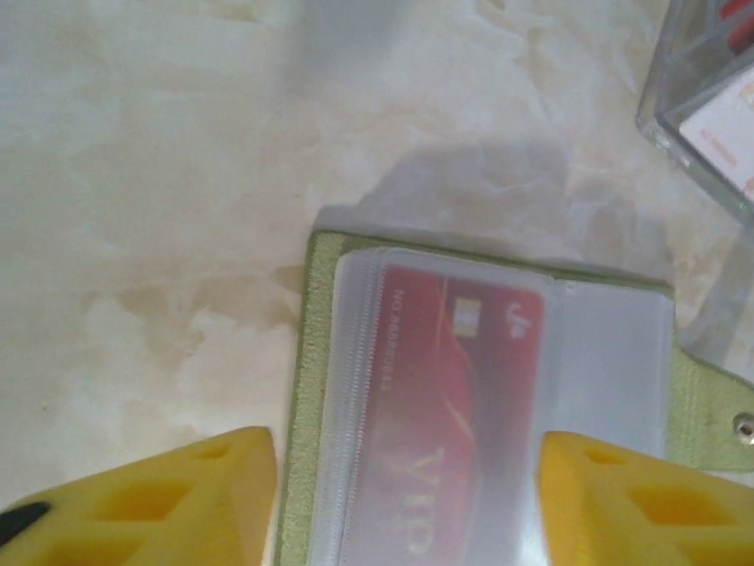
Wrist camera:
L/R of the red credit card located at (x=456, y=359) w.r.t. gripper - right
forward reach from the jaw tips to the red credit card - 5.0 centimetres
